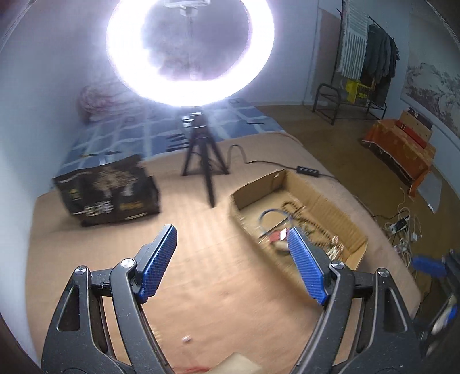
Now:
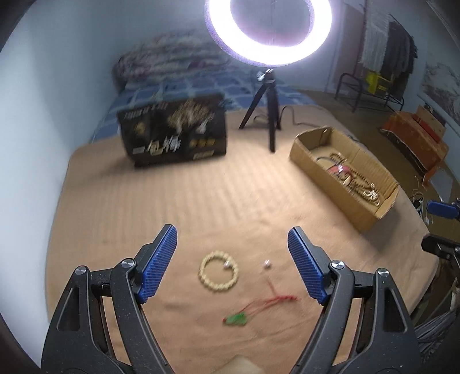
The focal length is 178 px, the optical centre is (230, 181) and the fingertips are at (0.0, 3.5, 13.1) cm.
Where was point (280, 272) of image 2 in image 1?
[201, 346]
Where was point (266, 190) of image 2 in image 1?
[194, 260]
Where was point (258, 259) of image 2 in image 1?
[178, 333]
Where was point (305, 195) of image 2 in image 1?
[239, 265]
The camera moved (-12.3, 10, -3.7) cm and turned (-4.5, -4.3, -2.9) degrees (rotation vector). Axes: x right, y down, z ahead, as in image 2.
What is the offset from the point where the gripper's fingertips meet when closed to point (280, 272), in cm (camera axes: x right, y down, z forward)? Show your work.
In image 1: (201, 346)
Lens distortion: too large to triangulate
Depth ≈ 24.3 cm
Right of the camera ≈ 7.8 cm
Down from the camera ≈ 14.1 cm
Offset = (right, down, depth) − fingertips = (7.8, 14.1, 24.3) − (0.0, 3.5, 13.1) = (7.8, 10.6, 11.2) cm
Would the fingertips close on that exact spot? no
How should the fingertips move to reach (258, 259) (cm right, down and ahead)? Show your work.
In image 1: (178, 333)
Lens distortion: too large to triangulate
Depth ≈ 25.8 cm
Right of the camera ≈ 4.3 cm
Down from the camera ≈ 12.3 cm
Offset = (right, down, depth) − fingertips = (4.3, 12.3, 25.8) − (0.0, 3.5, 13.1) = (4.3, 8.8, 12.7) cm
Would the fingertips close on that exact spot? no
